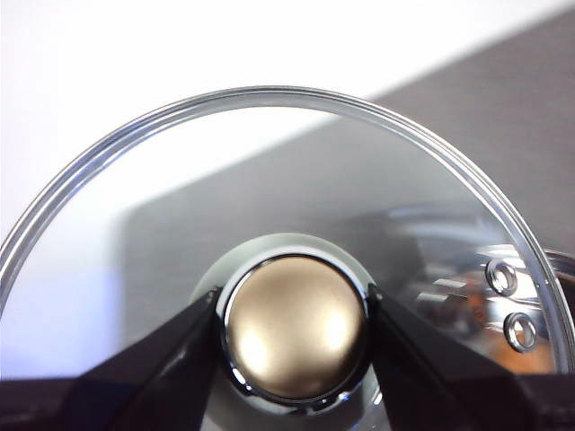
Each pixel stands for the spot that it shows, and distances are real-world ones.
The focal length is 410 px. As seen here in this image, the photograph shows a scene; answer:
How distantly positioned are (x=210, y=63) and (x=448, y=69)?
0.427 m

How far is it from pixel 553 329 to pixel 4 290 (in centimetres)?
22.7

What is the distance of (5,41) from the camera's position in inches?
24.45

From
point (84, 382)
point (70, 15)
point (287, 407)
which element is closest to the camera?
point (84, 382)

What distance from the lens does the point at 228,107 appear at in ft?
0.640

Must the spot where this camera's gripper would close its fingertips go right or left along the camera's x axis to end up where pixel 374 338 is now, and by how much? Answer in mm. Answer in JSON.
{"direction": "right", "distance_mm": 23}

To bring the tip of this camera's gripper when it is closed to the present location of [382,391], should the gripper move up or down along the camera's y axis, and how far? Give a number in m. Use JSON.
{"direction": "down", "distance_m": 0.021}

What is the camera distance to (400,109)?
0.741m

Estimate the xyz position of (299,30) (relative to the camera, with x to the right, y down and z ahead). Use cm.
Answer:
(0.9, -30.4, 67.2)

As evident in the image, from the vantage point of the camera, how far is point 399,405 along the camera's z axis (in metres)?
0.101

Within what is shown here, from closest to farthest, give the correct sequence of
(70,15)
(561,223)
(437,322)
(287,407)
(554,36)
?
(287,407) → (437,322) → (561,223) → (70,15) → (554,36)

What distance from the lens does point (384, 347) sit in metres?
0.108

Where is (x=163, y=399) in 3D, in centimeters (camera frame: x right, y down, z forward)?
(-2.7, 3.8, 8.5)

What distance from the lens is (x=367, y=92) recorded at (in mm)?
776

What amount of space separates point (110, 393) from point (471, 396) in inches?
2.33

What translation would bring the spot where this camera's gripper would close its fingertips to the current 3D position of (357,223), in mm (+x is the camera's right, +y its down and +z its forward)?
(91, -17, 455)

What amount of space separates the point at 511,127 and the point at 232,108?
0.589 metres

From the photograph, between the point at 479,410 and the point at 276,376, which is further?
the point at 276,376

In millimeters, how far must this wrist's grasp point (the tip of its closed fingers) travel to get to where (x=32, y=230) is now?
106

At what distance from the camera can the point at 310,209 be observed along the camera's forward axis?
0.649m

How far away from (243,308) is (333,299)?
0.082 feet

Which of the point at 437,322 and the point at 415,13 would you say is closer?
the point at 437,322

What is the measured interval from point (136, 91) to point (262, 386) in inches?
27.11

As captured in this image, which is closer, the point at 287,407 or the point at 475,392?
the point at 475,392

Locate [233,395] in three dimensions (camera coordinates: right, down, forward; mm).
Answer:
(-18, 52, 119)

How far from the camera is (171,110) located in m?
0.183

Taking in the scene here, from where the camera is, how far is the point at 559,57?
26.79 inches
